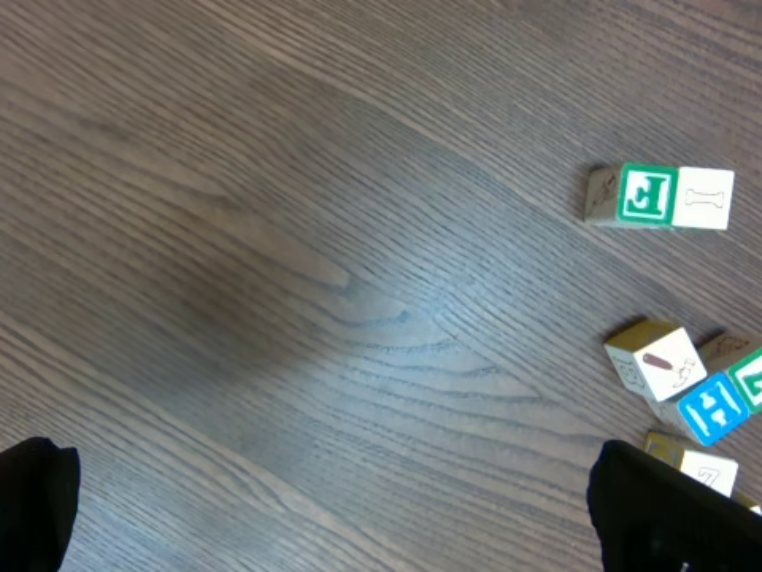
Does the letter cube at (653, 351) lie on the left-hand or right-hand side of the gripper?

right

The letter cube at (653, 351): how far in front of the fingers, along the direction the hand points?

roughly 15.7 centimeters

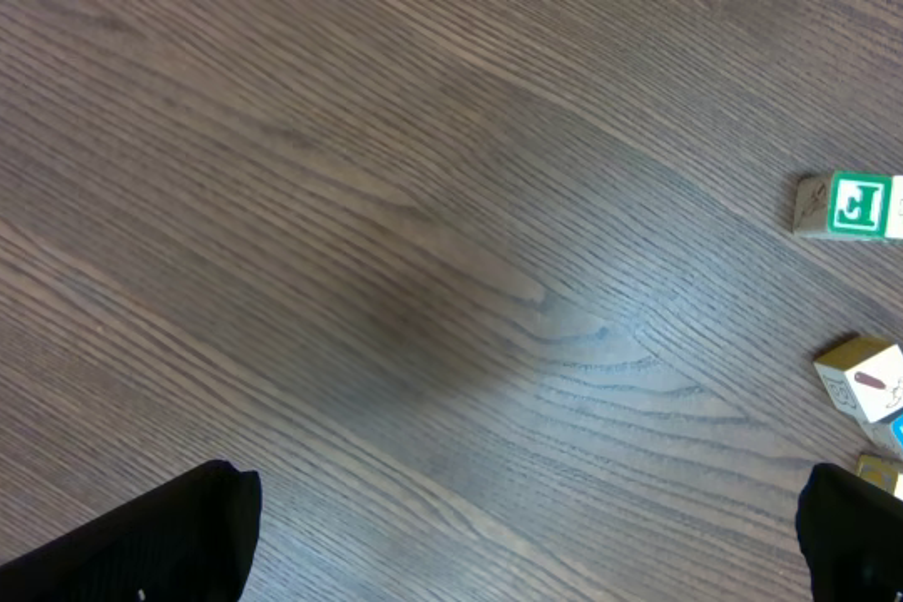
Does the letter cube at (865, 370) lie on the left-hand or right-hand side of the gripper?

right

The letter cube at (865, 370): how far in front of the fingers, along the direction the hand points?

roughly 15.7 centimeters

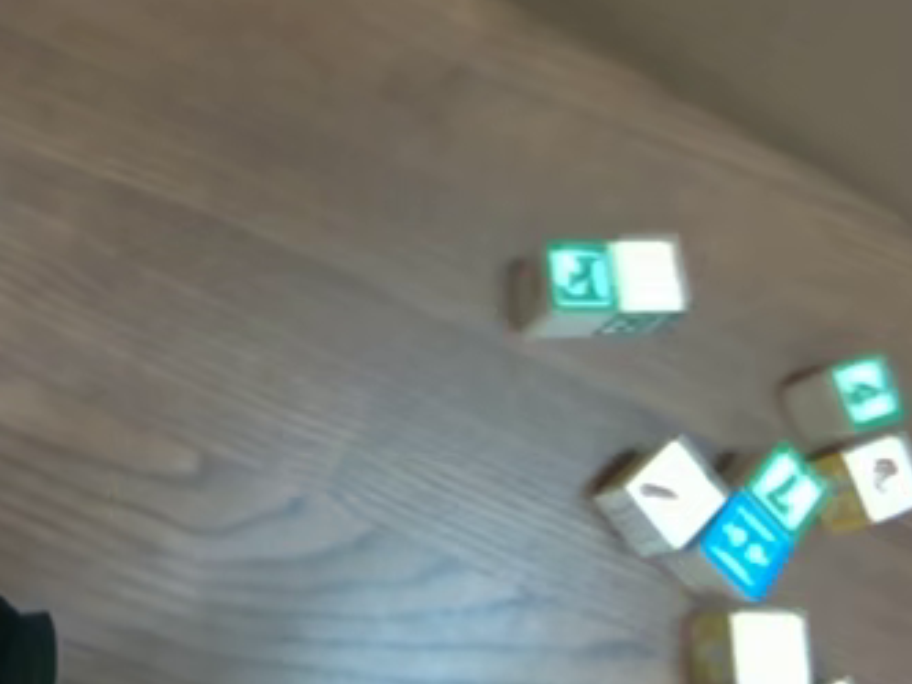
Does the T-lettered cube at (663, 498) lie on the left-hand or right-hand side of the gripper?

right

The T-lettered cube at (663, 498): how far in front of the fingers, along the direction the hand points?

roughly 20.4 centimeters

